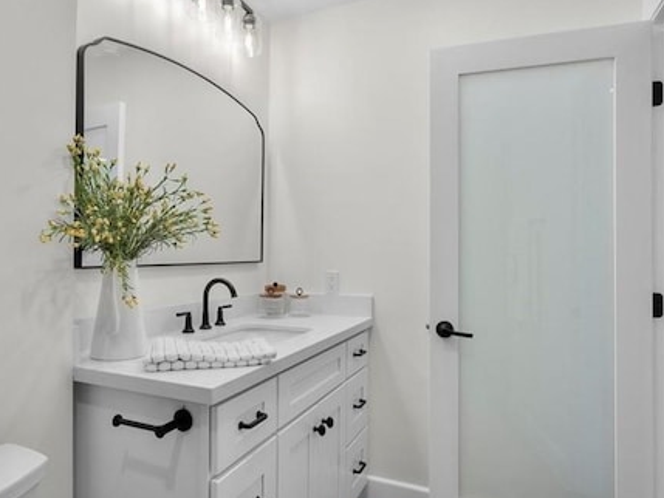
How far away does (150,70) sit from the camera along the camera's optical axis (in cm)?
170

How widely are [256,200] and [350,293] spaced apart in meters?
0.68

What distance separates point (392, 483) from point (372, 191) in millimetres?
1415

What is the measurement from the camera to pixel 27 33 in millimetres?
1098

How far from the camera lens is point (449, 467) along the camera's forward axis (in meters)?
1.91

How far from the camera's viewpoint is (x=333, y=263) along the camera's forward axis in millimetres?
2384

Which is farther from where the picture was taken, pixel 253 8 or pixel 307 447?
pixel 253 8

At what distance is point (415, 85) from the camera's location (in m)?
2.26

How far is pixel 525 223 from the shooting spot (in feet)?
6.17

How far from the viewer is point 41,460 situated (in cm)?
94

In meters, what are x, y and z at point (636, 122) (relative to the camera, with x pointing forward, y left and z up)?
(1.74, -1.08, 0.45)

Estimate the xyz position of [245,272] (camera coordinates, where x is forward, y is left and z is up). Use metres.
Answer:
(2.31, 0.44, -0.12)

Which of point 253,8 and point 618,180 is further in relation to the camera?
point 253,8

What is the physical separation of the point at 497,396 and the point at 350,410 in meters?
0.60

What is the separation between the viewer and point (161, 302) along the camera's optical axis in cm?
174

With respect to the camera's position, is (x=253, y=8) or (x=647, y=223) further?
(x=253, y=8)

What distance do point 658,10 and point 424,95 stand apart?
0.89 meters

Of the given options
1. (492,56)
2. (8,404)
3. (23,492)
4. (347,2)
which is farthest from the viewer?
(347,2)

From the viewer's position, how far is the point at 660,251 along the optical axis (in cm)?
173

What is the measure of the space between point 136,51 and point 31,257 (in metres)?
0.90

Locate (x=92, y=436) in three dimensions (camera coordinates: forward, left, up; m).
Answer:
(1.23, 0.66, -0.52)

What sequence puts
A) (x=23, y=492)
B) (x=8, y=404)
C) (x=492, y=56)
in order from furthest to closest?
(x=492, y=56) > (x=8, y=404) > (x=23, y=492)

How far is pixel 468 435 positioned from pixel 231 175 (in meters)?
1.54
